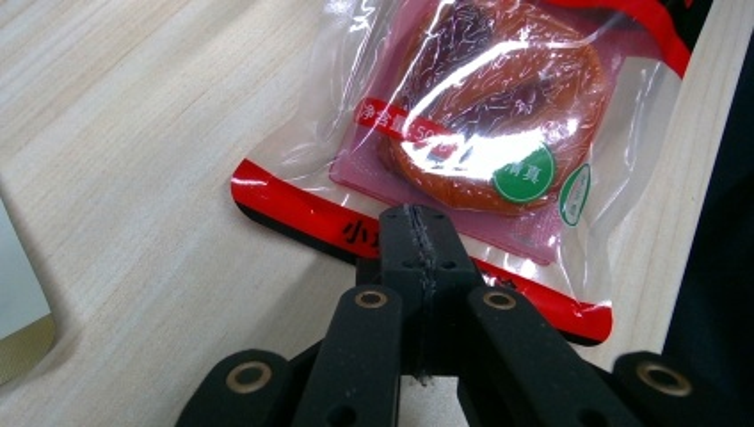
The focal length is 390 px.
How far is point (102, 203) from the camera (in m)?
0.104
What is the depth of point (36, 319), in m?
0.091
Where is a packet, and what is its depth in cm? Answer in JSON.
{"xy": [486, 109], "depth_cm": 10.6}
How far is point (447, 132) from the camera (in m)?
0.106
